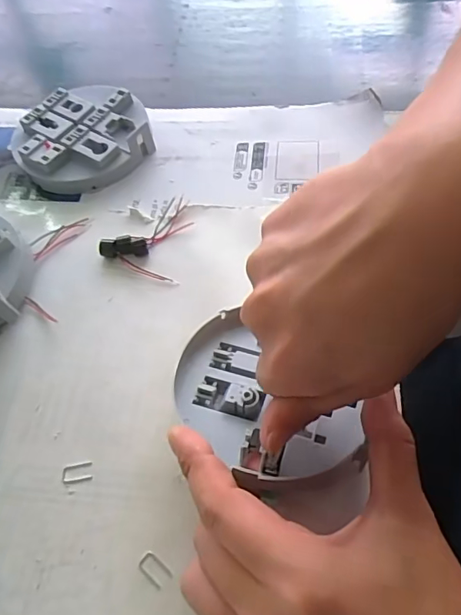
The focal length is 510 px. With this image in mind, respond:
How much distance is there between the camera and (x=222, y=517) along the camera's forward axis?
197 mm

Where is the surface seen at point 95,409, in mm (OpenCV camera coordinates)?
(-78, 58, 296)

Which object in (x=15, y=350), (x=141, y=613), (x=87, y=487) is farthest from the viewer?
(x=15, y=350)

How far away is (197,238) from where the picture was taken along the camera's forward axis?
0.349 metres

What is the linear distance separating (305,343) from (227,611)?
11.2cm

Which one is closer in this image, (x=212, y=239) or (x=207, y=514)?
(x=207, y=514)

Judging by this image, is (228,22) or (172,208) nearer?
(172,208)

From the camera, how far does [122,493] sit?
10.66 inches

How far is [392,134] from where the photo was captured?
0.198 metres

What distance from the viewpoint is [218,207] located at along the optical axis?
362mm

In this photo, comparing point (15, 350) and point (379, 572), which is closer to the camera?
point (379, 572)

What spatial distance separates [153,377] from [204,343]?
0.041 m

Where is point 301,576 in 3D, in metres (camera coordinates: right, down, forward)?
(0.025, 0.094, 0.177)

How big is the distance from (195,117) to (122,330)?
0.196 metres

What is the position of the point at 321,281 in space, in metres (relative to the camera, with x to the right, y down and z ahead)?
(0.034, -0.010, 0.189)

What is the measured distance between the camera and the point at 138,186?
0.378 m

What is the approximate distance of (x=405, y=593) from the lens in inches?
7.21

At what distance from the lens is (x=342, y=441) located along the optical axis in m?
0.246

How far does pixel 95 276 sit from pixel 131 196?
0.071 metres

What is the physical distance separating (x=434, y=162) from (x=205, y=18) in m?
0.410

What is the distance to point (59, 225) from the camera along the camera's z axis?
0.364 m

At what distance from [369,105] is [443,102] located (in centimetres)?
19.8

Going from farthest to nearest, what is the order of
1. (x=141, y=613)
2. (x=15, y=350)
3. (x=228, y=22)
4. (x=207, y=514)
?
(x=228, y=22) → (x=15, y=350) → (x=141, y=613) → (x=207, y=514)
